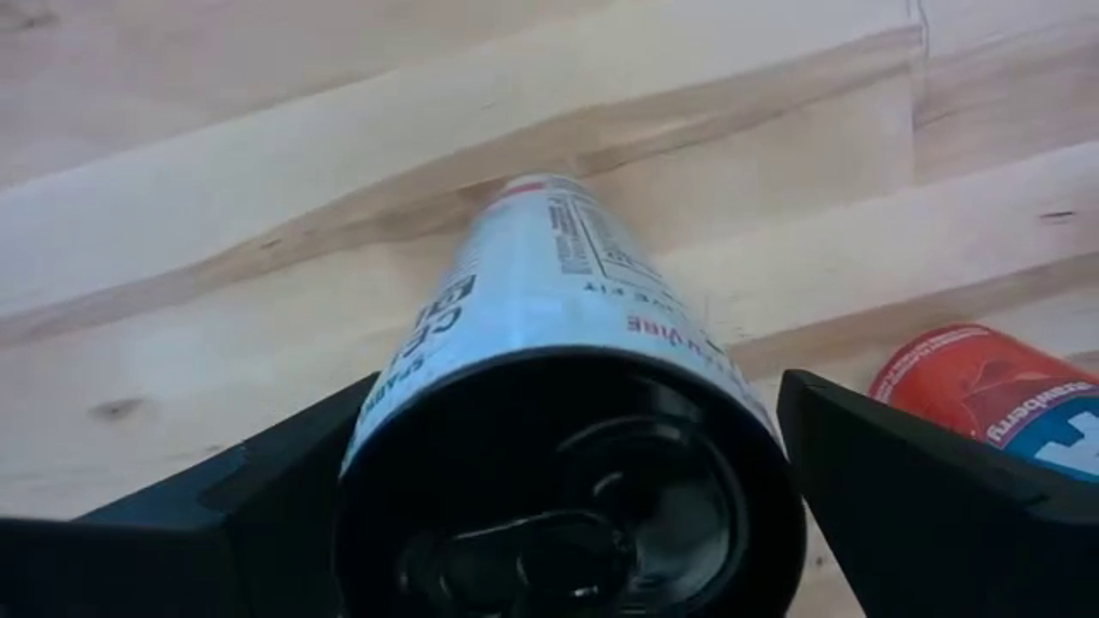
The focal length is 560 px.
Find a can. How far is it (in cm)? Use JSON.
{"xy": [558, 405], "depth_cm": 7.0}
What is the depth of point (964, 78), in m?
0.198
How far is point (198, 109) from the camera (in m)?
0.196
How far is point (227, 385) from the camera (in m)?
0.232
